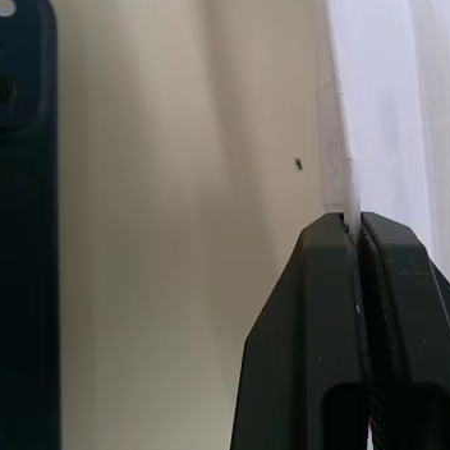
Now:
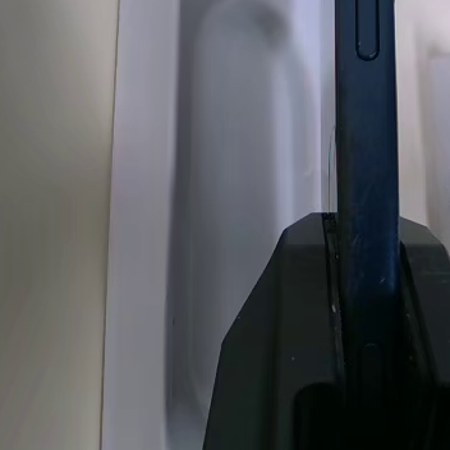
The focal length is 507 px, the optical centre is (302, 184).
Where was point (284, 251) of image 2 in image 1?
on the gripper
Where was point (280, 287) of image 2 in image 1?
on the gripper
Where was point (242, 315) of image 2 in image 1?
on the gripper
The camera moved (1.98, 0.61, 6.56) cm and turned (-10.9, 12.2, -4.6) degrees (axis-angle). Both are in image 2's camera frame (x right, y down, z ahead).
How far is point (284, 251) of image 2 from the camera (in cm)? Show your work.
In image 1: it moves with the camera, so can't triangulate
Estimated depth ~ 7.7 cm
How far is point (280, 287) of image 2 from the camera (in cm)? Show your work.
In image 1: it moves with the camera, so can't triangulate
Estimated depth ~ 7.0 cm
